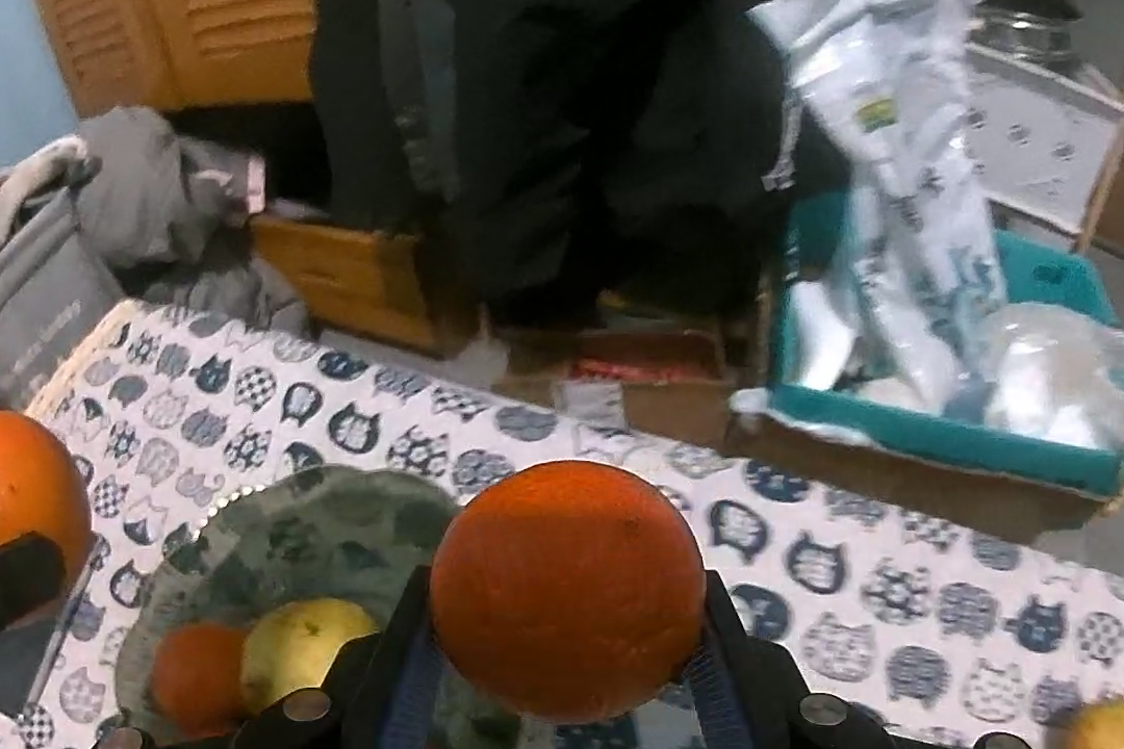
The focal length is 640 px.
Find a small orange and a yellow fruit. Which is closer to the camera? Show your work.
Small orange: at (569, 577), depth ~ 9.1 cm
Yellow fruit: at (291, 647), depth ~ 26.7 cm
Depths: 9.1 < 26.7
Closer: small orange
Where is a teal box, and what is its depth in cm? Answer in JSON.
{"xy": [1038, 272], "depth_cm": 52.8}
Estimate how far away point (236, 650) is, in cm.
28.8
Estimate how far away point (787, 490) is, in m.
0.349
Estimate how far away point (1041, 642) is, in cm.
28.2
